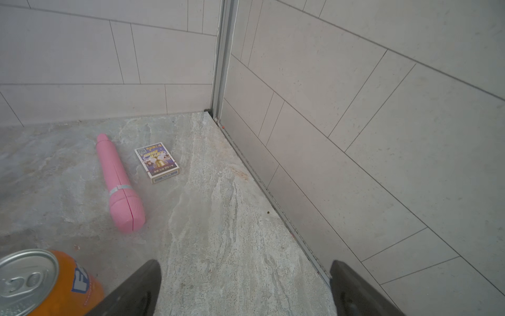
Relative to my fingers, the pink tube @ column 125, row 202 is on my left.
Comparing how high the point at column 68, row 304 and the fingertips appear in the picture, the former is lower.
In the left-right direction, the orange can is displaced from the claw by 17cm left.
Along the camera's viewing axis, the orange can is 15cm out.
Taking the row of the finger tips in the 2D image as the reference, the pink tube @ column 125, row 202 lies above it.
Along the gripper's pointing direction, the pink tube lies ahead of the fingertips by 16cm.
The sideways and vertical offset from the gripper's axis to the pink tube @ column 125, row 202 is 19cm left and 8cm down.
